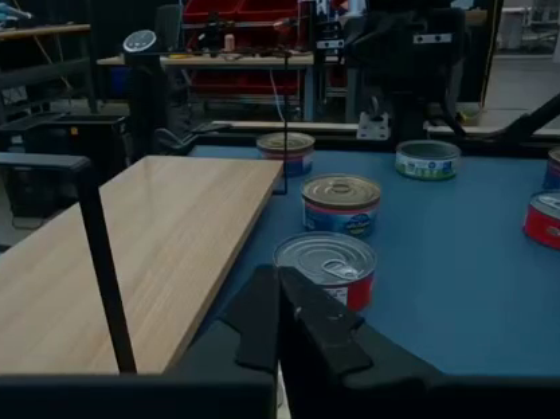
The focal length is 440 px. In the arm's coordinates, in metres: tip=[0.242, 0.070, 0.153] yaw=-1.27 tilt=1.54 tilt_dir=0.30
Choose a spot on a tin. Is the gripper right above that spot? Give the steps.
Tin: pixel (331, 257)
Going straight down, the gripper lands: below the image
Offset right in the image ≈ 0.057 m
Offset up in the image ≈ 0.231 m
Image right, in the arm's axes = (cos(yaw), sin(yaw)) = (cos(-1.27), sin(-1.27)) = (0.296, -0.955)
Image up, in the arm's axes = (-sin(yaw), cos(yaw)) = (0.955, 0.296)
Move = offset right × image right + offset up × image up = 0.057 × (0.296, -0.955) + 0.231 × (0.955, 0.296) = (0.237, 0.014) m
Goal = tip + move = (0.242, 0.070) + (0.237, 0.014) = (0.479, 0.084) m
Distance to move = √(0.237² + 0.014²) = 0.237 m
Lined up (within 0.02 m)? 0.237 ≥ 0.02, so no
